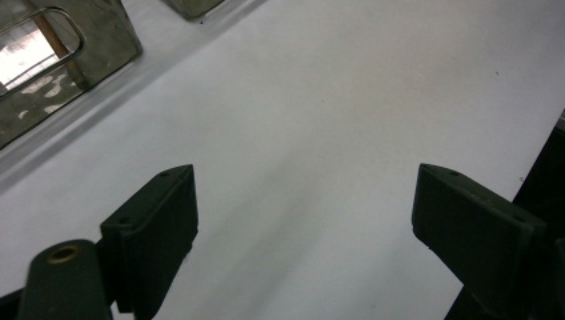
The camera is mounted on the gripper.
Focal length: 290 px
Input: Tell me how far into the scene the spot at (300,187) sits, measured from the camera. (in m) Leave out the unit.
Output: 0.188
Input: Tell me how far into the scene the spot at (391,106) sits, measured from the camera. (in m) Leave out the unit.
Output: 0.217
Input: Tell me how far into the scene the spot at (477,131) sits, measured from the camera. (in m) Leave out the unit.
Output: 0.214
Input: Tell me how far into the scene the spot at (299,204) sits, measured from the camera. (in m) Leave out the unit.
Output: 0.184
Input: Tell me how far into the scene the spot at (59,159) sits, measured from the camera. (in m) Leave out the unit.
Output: 0.182
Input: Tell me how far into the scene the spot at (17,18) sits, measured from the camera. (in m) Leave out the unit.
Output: 0.141
